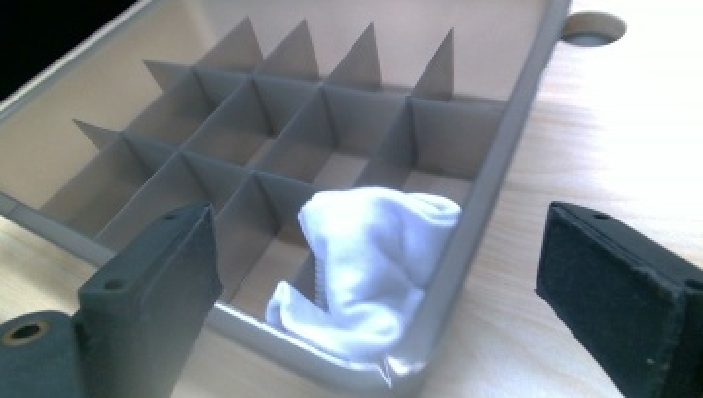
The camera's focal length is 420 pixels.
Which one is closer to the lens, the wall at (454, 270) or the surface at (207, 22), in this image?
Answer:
wall at (454, 270)
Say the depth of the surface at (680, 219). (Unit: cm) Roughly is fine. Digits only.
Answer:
21
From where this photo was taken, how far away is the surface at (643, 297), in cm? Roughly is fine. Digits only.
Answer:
7
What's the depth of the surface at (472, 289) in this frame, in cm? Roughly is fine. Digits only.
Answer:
21
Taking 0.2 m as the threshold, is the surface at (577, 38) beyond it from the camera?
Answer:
yep
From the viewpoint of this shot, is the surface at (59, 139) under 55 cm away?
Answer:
yep
